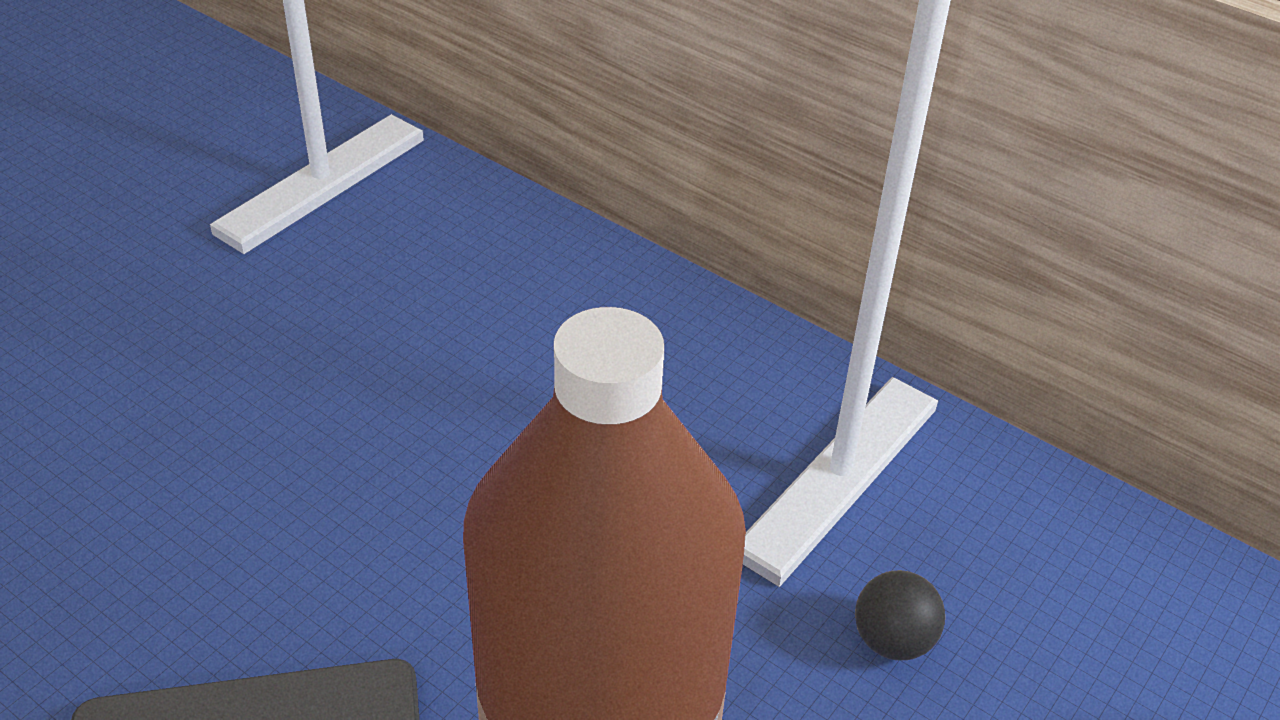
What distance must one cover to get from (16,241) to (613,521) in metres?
0.63

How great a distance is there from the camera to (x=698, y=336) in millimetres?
839

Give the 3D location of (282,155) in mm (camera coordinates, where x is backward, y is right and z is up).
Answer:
(-955, -244, 140)

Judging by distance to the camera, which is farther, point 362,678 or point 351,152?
point 351,152

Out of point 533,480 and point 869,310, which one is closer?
point 533,480

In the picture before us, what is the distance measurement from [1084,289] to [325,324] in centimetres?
45.1

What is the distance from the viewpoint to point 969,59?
2.575 feet

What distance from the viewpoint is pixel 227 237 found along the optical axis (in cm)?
87.8

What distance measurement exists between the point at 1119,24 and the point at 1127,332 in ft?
0.63

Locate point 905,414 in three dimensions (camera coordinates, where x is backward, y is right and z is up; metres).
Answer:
(-0.781, 0.148, -0.030)

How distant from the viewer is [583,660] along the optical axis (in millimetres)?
410

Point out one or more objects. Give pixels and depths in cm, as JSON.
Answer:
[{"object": "bottle", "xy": [603, 546], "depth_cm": 39.5}]

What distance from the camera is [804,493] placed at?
73.7cm

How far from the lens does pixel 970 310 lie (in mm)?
887

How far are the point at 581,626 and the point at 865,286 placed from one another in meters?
0.31

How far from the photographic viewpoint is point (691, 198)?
3.248ft

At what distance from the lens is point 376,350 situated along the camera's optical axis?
82.1 centimetres

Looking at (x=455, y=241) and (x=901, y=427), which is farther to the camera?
(x=455, y=241)
